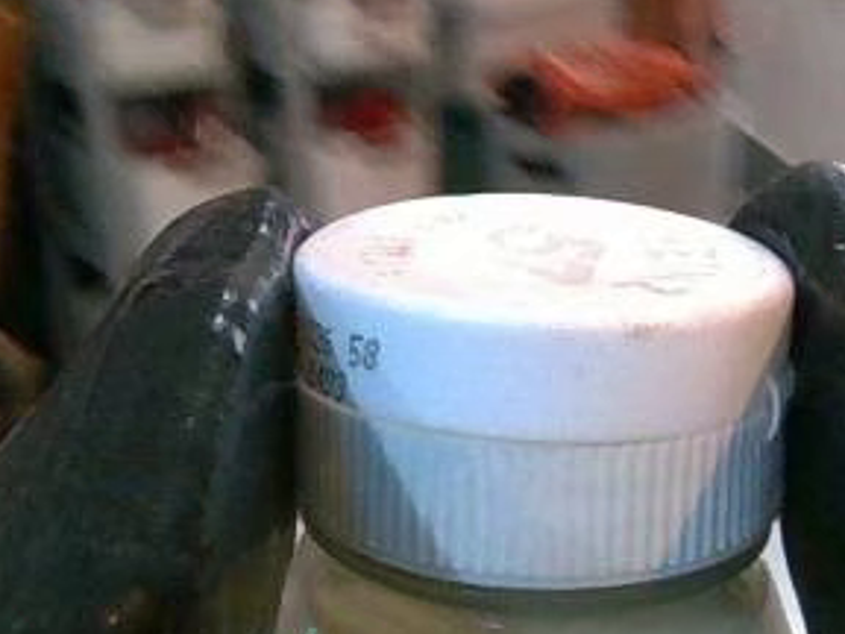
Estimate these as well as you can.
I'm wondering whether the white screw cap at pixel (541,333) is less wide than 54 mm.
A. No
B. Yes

B. Yes

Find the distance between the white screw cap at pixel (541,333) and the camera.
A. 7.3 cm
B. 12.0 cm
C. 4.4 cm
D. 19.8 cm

A. 7.3 cm

